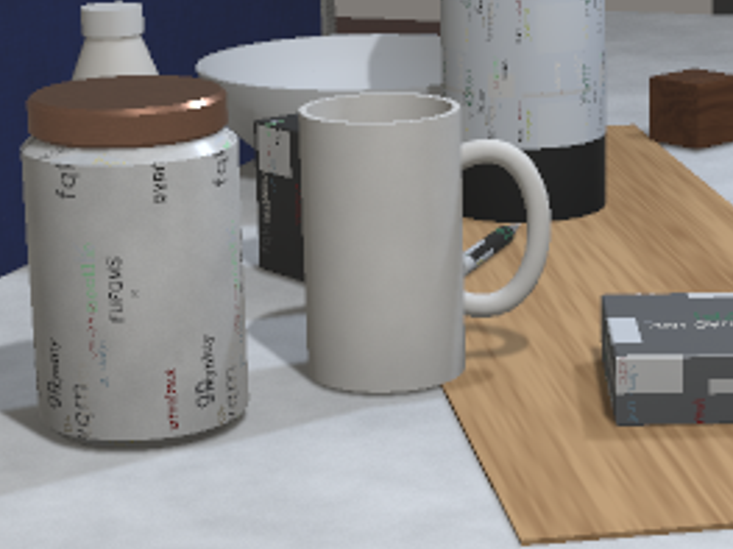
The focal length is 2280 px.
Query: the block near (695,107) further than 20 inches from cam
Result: yes
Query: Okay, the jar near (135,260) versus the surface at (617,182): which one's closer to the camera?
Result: the jar near (135,260)
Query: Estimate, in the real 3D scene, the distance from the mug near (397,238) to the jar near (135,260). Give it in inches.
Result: 4.5 inches
